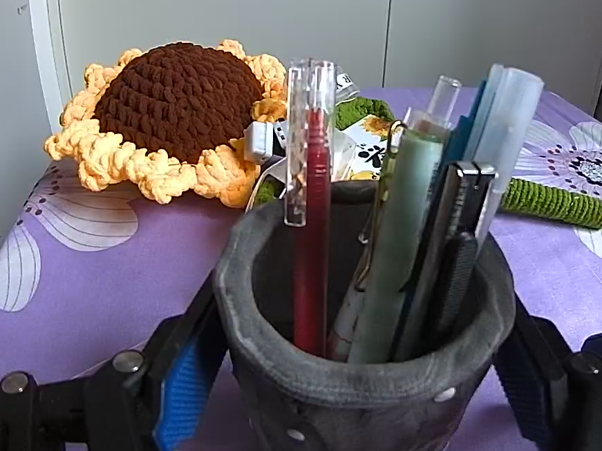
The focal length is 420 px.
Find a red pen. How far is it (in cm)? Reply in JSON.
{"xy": [312, 80], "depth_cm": 10.1}
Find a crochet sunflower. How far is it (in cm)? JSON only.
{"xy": [158, 121], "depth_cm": 24.9}
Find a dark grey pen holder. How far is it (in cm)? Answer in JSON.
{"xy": [350, 436], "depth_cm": 7.4}
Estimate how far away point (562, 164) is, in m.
0.35
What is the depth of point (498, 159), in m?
0.09
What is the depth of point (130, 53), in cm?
34.5
